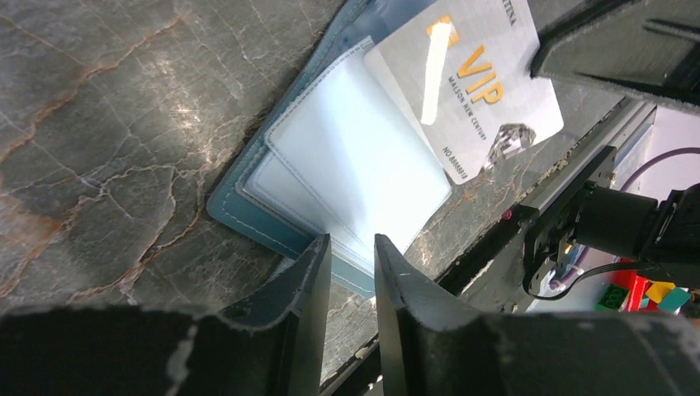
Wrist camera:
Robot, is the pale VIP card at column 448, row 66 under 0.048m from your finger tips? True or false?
false

